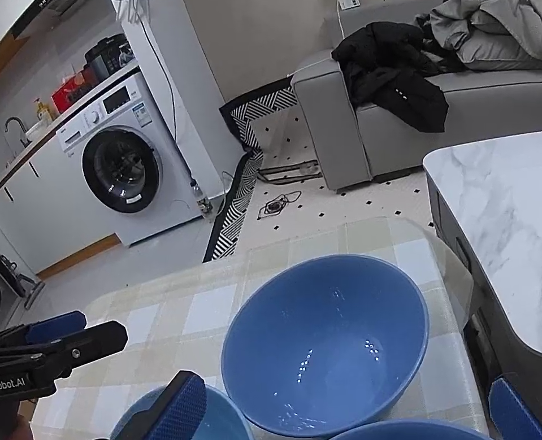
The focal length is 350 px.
Looking through the camera, the spot at (521, 86) is about 1.2 m away.
The distance between the camera and the spot at (268, 16) comes out to 2.0 m.
The distance between the lens and the spot at (236, 151) is 2.4 m.
The estimated distance from the spot at (487, 128) to the spot at (236, 151) is 1.6 m.
The segment joining the spot at (506, 275) and the spot at (345, 71) has a length of 1.2 m.
Depth comparison of the spot at (345, 71) and the spot at (506, 275): the farther is the spot at (345, 71).
From where the picture was taken, the spot at (487, 128) is about 1.3 m away.
The spot at (268, 16) lies at a distance from the spot at (121, 195) of about 1.5 m.
